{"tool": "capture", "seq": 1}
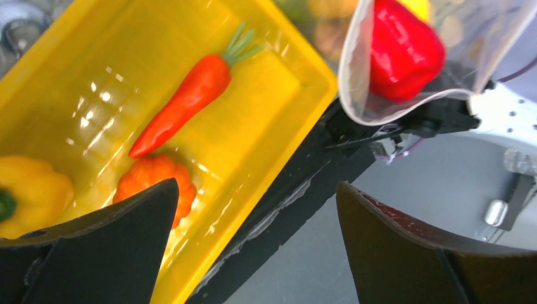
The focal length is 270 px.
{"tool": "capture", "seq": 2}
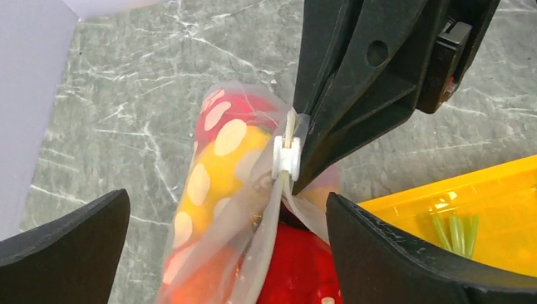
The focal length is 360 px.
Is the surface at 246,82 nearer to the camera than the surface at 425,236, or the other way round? That would be the surface at 425,236.
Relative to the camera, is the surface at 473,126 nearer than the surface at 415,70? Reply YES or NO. NO
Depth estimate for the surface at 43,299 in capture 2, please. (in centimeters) 8.1 centimetres from the camera.
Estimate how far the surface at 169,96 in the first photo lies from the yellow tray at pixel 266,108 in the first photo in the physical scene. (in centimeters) The distance is about 12.2 centimetres.
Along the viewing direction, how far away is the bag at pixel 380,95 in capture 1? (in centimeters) Around 26.2 centimetres.
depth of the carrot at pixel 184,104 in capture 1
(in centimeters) 28.7 centimetres.
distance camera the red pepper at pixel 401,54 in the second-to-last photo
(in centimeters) Around 23.6 centimetres.
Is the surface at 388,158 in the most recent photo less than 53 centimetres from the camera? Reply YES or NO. YES
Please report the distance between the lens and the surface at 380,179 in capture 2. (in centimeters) Roughly 40.9 centimetres from the viewpoint.
